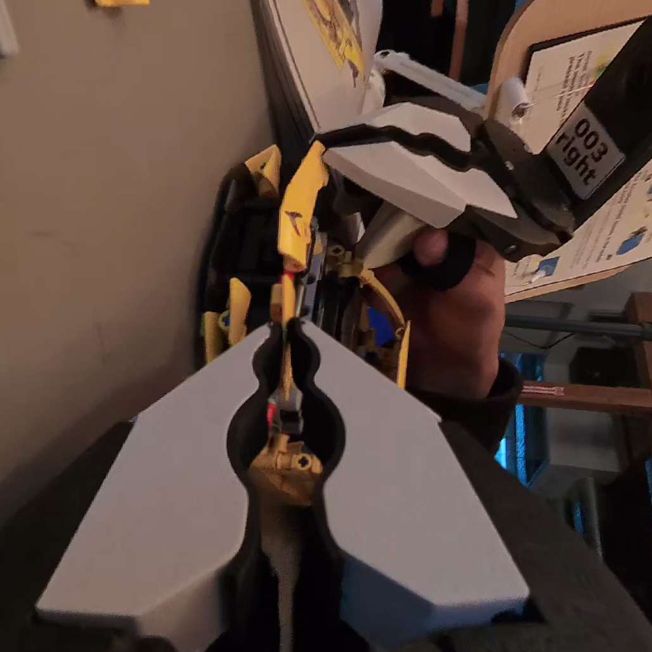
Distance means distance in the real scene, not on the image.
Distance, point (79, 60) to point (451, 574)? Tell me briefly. Close to 5 inches.
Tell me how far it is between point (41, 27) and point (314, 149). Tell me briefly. ~5 inches
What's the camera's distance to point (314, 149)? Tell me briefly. I'd say 8 inches.
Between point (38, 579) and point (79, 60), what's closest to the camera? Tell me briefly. The closer one is point (38, 579).
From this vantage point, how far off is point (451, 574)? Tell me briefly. Looks like 3 inches.
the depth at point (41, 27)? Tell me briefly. I'd estimate 4 inches.
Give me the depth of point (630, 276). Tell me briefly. I'd say 189 inches.
